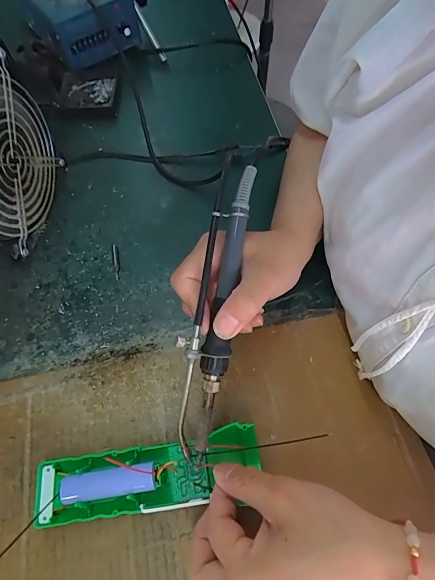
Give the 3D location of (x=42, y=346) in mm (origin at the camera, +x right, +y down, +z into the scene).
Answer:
(-157, 51, 324)

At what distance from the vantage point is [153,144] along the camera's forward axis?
16.32 inches

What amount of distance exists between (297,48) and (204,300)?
1358 mm

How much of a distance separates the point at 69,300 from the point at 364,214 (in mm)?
266

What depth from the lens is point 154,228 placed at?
1.248ft

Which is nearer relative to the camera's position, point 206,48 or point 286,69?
point 206,48

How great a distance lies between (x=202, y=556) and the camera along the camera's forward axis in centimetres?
22.0

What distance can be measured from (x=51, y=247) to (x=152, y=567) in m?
0.29

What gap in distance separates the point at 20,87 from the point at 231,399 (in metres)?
0.31

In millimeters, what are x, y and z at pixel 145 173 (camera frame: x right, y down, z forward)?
(-81, -130, 404)

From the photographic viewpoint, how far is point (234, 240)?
25.0 cm

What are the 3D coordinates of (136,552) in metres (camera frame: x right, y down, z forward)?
(-0.056, 0.182, 0.251)

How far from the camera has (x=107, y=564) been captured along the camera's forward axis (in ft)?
0.81

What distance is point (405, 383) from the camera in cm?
24.0

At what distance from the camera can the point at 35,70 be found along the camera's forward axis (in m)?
0.36

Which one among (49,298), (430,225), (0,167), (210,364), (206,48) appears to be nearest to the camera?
(430,225)

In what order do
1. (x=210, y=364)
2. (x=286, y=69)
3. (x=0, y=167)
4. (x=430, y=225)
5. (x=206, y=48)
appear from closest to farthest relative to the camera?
(x=430, y=225), (x=210, y=364), (x=0, y=167), (x=206, y=48), (x=286, y=69)

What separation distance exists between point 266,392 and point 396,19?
256 millimetres

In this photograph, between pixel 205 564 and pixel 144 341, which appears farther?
pixel 144 341

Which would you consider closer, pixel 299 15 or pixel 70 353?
pixel 70 353

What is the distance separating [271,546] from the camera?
0.19 meters

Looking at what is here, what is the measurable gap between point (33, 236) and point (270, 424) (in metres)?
0.29

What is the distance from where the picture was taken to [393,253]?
231mm
